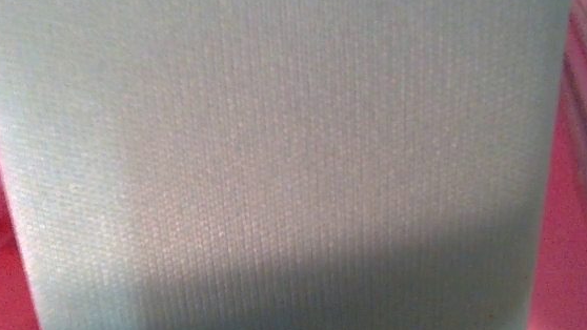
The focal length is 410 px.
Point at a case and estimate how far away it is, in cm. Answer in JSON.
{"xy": [282, 181], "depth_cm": 5.4}
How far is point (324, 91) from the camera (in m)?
0.052
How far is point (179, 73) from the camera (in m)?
0.051
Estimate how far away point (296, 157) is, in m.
0.053
